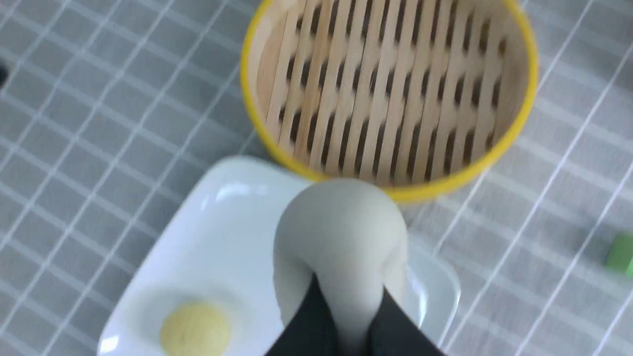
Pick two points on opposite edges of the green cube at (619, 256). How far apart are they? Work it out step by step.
Real span ≈ 2.8 cm
Endpoints: (619, 234), (619, 271)
Span in the image = 271 - 234 = 37 px
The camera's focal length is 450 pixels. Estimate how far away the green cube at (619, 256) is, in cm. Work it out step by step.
Depth = focal length * real span / span in the image = 450 * 2.8 / 37 = 34.1 cm
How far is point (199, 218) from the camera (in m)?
0.379
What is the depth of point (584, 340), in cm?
33.6
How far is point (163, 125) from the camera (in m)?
0.409
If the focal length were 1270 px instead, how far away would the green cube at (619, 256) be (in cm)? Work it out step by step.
Depth = focal length * real span / span in the image = 1270 * 2.8 / 37 = 96.1 cm
